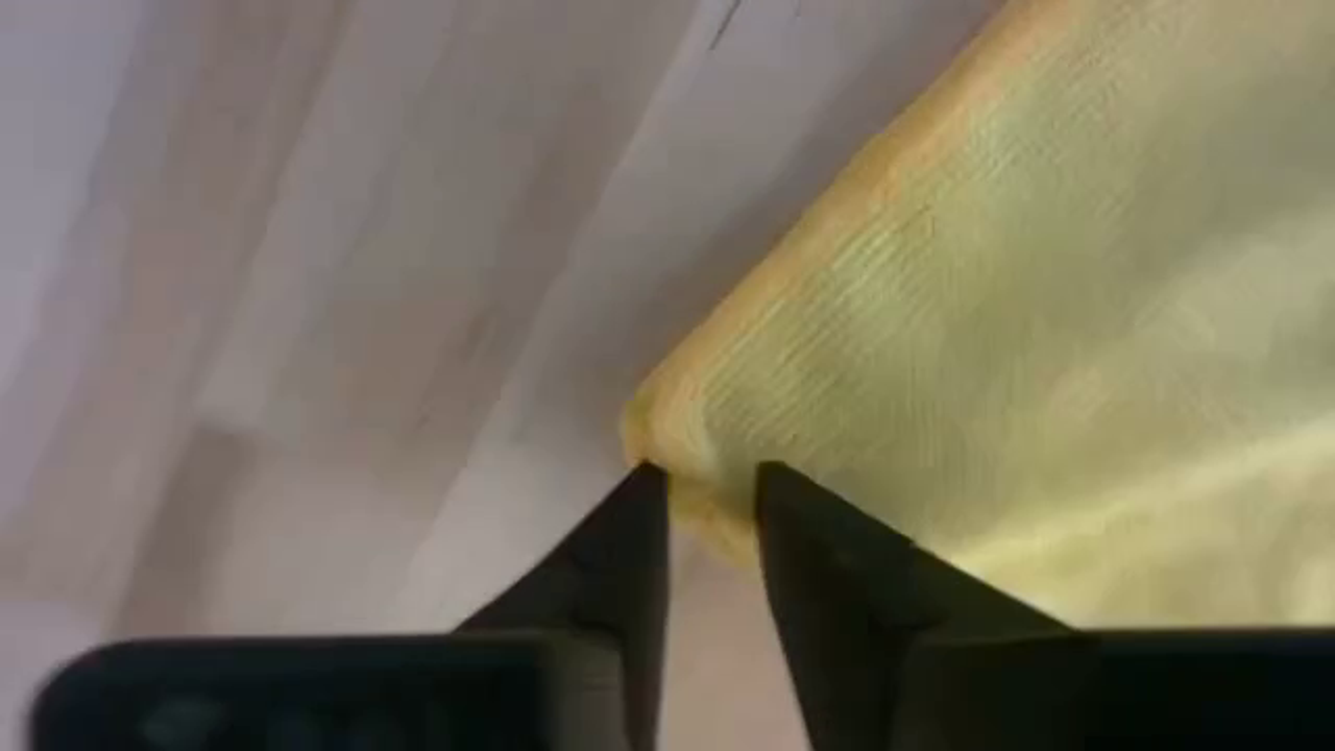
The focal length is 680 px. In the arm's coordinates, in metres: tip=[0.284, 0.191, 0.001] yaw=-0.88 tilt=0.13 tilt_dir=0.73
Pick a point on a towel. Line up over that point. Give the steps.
Towel: at (651, 443)
Where the gripper would land: (728, 474)
Error right in the image ≈ -0.013 m
Error up in the image ≈ 0.006 m
Image right, in the arm's axes = (cos(yaw), sin(yaw)) = (cos(-0.88), sin(-0.88)) = (0.637, -0.771)
Image up, in the arm's axes = (-sin(yaw), cos(yaw)) = (0.771, 0.637)
Move = error right × image right + error up × image up = -0.013 × (0.637, -0.771) + 0.006 × (0.771, 0.637) = (-0.004, 0.014) m
New position = tip + move = (0.284, 0.191) + (-0.004, 0.014) = (0.280, 0.205) m
Length of the move = √((-0.004)² + 0.014²) = 0.015 m
Lined up before moving (within 0.02 m)? 0.015 < 0.02, so yes
